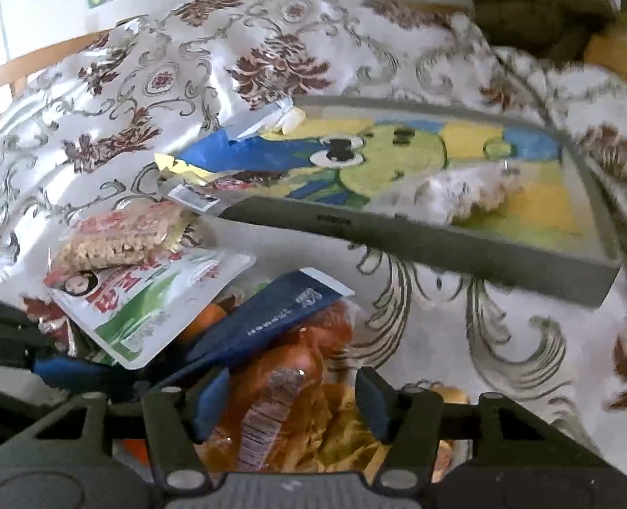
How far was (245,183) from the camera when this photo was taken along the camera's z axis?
25.0cm

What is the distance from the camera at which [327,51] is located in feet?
1.67

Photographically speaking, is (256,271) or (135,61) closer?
(256,271)

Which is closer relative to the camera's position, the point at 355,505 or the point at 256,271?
the point at 355,505

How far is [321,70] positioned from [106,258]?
16.96 inches

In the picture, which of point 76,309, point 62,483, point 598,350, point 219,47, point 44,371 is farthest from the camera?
point 219,47

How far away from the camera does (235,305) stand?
191mm

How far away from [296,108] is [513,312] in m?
0.37

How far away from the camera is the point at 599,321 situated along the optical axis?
0.17m

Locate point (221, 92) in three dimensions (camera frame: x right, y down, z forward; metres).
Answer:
(-0.125, -0.231, 0.465)

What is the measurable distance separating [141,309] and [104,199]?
18.1 cm

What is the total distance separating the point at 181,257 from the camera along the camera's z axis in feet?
0.69

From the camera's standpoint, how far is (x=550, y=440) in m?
0.06

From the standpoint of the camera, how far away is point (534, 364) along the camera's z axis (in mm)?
152

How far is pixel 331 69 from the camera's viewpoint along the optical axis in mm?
497

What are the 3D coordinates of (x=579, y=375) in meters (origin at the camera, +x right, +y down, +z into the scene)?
(0.142, 0.059, 0.145)

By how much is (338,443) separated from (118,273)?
165 millimetres

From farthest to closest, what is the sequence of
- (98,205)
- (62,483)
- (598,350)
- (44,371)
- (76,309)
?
(98,205), (76,309), (598,350), (44,371), (62,483)

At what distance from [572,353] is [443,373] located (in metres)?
0.08

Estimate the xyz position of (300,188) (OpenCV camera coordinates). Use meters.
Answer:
(-0.011, -0.056, 0.306)

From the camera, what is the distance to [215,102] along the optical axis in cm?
45.2

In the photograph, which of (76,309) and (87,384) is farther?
(76,309)

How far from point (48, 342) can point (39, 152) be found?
33.9cm
